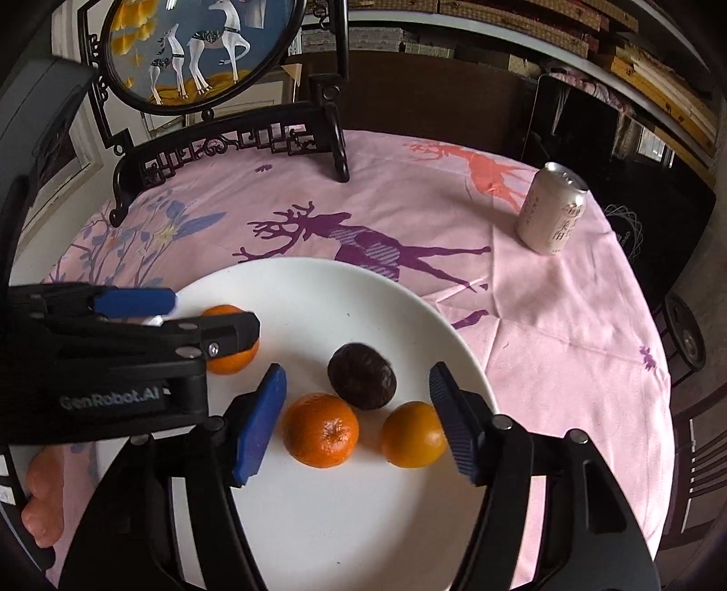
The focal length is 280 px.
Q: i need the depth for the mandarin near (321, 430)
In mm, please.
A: 122 millimeters
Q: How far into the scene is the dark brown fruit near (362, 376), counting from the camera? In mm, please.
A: 141 millimeters
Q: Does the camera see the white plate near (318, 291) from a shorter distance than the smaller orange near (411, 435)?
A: no
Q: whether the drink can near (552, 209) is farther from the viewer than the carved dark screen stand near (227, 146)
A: no
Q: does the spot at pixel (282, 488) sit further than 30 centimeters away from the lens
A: no
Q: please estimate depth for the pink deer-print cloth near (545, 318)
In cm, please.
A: 19.7 centimeters
